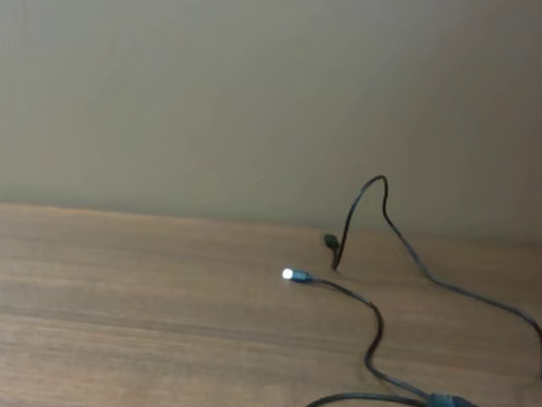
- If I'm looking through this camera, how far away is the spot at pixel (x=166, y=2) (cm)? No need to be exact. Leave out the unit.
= 54
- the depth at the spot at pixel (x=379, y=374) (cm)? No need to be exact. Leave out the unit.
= 40
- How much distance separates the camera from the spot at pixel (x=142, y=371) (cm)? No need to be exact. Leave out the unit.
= 36
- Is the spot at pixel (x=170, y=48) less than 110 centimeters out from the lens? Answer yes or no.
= Yes.
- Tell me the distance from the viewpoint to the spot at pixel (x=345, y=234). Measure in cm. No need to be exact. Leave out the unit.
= 63
